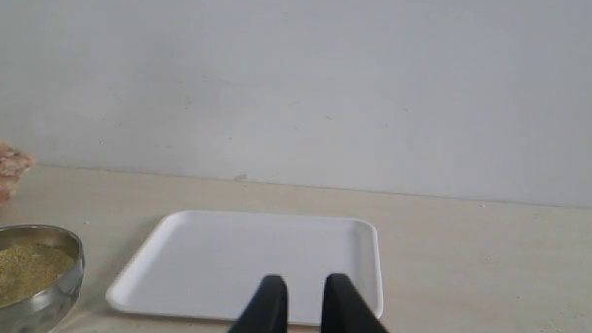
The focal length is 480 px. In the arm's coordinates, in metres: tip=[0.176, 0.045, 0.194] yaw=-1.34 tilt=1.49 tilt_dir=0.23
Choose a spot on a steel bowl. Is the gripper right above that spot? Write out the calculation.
Steel bowl: at (26, 320)
Spot straight below the gripper: below the picture
Offset right in the picture ~ -0.213 m
Offset up in the picture ~ 0.198 m
Picture right, in the arm's axes = (cos(yaw), sin(yaw)) = (cos(-1.34), sin(-1.34)) = (0.229, -0.973)
Picture up, in the arm's axes = (-sin(yaw), cos(yaw)) = (0.973, 0.229)
Move = offset right * picture right + offset up * picture up = -0.213 * (0.229, -0.973) + 0.198 * (0.973, 0.229) = (0.144, 0.253) m
New position = tip + move = (0.176, 0.045) + (0.144, 0.253) = (0.320, 0.298) m
Distance to move = sqrt(0.144**2 + 0.253**2) = 0.291 m
Lined up (within 0.02 m)? 0.291 >= 0.02, so no
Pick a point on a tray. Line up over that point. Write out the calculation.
Tray: at (203, 263)
Spot straight below the gripper: below the picture
Offset right in the picture ~ -0.112 m
Offset up in the picture ~ 0.344 m
Picture right, in the arm's axes = (cos(yaw), sin(yaw)) = (cos(-1.34), sin(-1.34)) = (0.229, -0.973)
Picture up, in the arm's axes = (-sin(yaw), cos(yaw)) = (0.973, 0.229)
Move = offset right * picture right + offset up * picture up = -0.112 * (0.229, -0.973) + 0.344 * (0.973, 0.229) = (0.309, 0.188) m
New position = tip + move = (0.176, 0.045) + (0.309, 0.188) = (0.485, 0.233) m
Distance to move = sqrt(0.309**2 + 0.188**2) = 0.362 m
Lined up before moving (within 0.02 m)? 0.362 >= 0.02, so no
